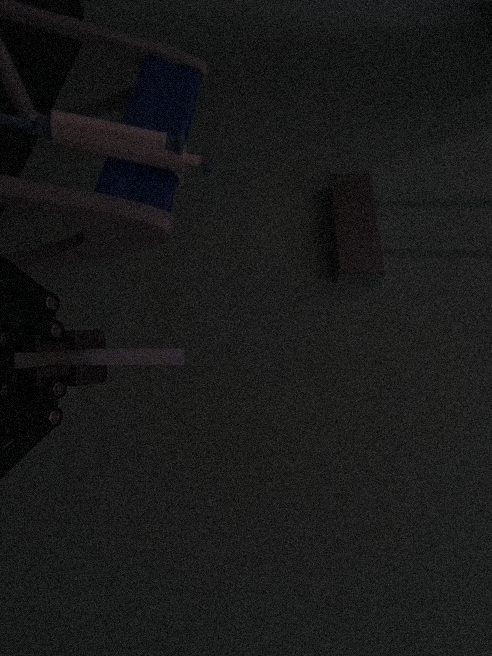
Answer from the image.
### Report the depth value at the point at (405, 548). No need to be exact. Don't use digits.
Five hundred sixty-seven millimetres.

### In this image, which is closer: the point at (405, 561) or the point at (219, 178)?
The point at (405, 561).

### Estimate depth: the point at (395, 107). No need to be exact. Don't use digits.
One thousand fifteen millimetres.

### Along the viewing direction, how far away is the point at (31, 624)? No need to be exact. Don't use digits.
Five hundred forty-nine millimetres.

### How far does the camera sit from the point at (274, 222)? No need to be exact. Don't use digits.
Eight hundred fifty-nine millimetres.

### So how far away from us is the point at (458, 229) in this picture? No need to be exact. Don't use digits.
Eight hundred twenty-two millimetres.

